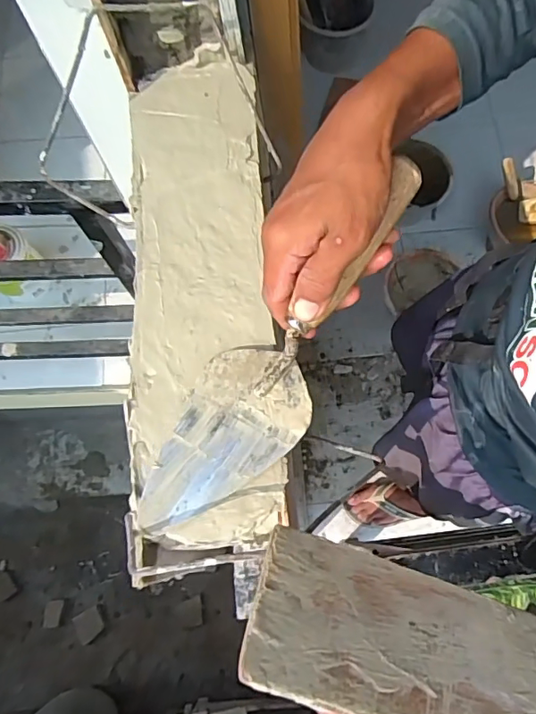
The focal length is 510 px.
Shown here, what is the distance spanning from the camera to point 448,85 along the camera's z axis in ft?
1.071

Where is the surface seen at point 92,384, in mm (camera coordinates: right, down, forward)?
(-538, 93, 1701)

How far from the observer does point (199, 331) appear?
16.85 inches

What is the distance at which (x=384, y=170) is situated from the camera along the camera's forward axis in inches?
12.09

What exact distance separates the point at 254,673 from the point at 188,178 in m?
0.397

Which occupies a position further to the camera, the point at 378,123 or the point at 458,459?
the point at 458,459

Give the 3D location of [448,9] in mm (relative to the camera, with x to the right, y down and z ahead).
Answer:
(111, -210, 310)

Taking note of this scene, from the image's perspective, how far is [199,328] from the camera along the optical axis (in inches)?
16.87

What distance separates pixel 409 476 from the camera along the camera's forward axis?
91.1 centimetres

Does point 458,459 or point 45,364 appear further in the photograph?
point 45,364

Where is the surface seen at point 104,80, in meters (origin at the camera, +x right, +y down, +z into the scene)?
(-0.180, -0.311, 0.629)

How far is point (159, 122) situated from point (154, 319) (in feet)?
0.660

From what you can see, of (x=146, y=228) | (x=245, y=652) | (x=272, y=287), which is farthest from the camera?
(x=146, y=228)

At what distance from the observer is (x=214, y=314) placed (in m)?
0.433

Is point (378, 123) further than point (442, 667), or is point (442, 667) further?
point (378, 123)

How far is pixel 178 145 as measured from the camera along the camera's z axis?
49.4 centimetres

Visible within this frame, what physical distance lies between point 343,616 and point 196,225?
0.339m

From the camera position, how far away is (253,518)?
375 mm

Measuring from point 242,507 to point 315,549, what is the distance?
0.361 ft

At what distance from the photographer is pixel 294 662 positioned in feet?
0.757

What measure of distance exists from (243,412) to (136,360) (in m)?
0.098

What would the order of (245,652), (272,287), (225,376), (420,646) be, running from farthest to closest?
(225,376) → (272,287) → (420,646) → (245,652)

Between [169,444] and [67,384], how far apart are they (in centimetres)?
141.9
